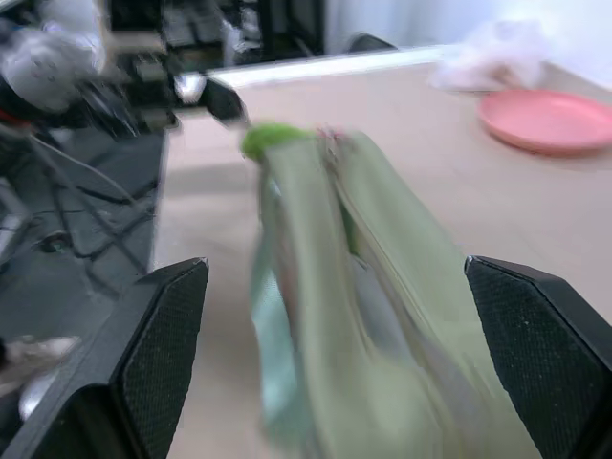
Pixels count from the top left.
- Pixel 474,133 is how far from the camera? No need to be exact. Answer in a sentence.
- Relative to the camera, pixel 474,133 sits at a depth of 22 inches.
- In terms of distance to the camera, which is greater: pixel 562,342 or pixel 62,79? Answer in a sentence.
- From the camera's viewpoint, the farther of pixel 562,342 and pixel 62,79 is pixel 62,79.
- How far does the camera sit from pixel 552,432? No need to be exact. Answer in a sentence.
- The photo places pixel 552,432 at a depth of 3 inches.
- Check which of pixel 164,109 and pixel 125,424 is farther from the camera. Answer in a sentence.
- Of pixel 164,109 and pixel 125,424, the more remote from the camera is pixel 164,109.
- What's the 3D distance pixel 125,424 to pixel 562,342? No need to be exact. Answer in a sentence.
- The estimated distance from pixel 562,342 to pixel 125,424 is 3 inches.
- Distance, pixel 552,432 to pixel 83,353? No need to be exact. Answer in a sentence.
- The segment joining pixel 552,432 and pixel 83,353 has a length of 3 inches.
